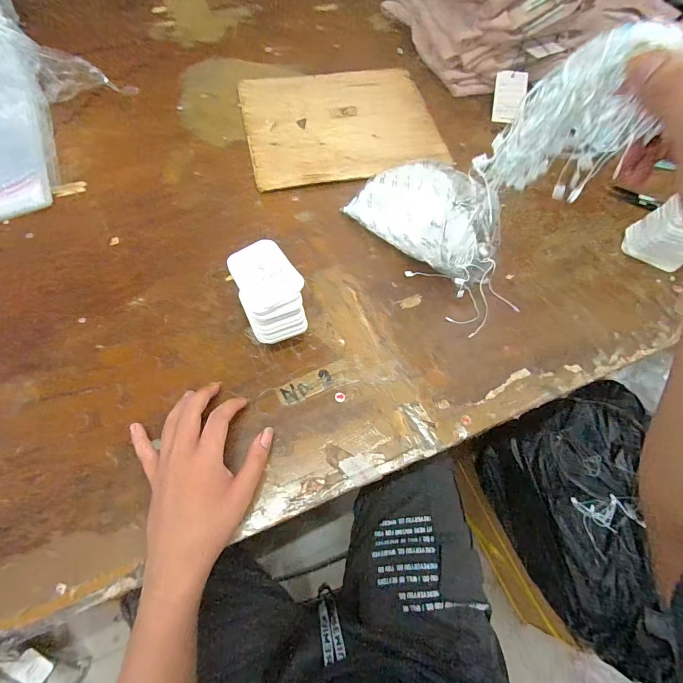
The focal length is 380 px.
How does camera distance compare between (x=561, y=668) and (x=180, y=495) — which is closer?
(x=180, y=495)

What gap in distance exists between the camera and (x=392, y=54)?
2.182ft

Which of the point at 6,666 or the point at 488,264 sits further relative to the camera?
the point at 6,666

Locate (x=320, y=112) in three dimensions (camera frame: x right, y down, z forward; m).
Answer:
(-0.032, -0.353, 0.584)

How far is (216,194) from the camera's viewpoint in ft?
1.67

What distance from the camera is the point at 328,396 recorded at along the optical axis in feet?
1.30

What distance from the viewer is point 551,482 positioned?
0.74 meters

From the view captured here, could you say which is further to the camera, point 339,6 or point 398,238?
point 339,6

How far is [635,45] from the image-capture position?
186 mm

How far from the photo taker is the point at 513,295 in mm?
465

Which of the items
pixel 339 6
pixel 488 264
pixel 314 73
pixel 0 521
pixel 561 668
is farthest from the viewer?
pixel 561 668

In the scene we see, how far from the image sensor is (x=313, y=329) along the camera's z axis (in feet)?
1.41

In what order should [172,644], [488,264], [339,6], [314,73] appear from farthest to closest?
1. [339,6]
2. [314,73]
3. [488,264]
4. [172,644]

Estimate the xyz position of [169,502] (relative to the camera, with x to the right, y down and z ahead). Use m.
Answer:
(-0.138, 0.129, 0.303)

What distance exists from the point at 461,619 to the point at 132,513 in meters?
0.36

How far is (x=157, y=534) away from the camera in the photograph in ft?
0.98

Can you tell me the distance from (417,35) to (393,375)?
0.62 meters

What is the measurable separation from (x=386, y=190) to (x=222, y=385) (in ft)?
0.96

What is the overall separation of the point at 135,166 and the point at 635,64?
0.56 meters

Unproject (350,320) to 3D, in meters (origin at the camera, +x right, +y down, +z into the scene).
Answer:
(0.010, -0.024, 0.437)

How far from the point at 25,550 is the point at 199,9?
0.87 meters

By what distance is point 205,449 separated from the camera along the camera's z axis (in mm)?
320

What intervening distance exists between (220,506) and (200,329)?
0.20 m
